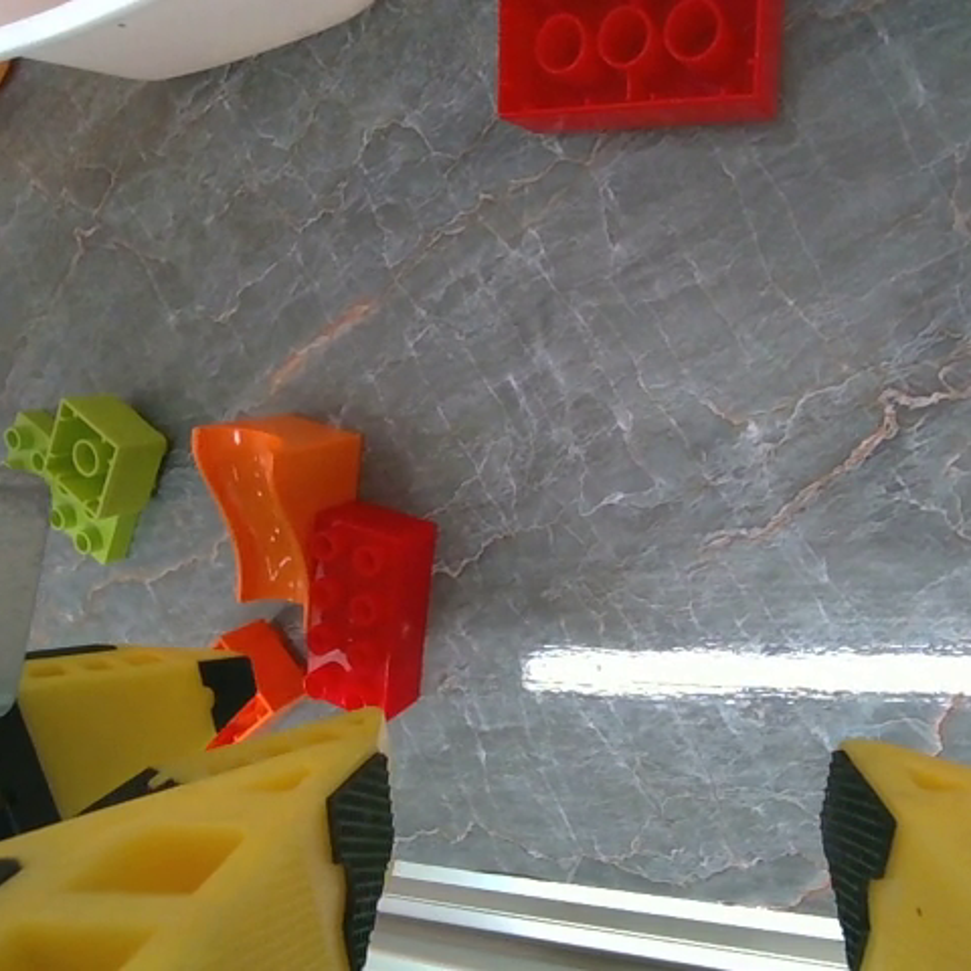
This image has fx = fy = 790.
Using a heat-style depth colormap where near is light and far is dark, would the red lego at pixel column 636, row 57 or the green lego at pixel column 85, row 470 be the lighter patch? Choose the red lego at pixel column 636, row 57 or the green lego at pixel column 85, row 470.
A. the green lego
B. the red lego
B.
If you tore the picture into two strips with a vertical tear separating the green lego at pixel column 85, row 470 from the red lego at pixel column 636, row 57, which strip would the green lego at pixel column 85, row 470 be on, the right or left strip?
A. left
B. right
A.
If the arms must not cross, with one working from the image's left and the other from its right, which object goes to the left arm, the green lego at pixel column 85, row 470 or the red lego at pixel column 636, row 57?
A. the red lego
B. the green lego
B.
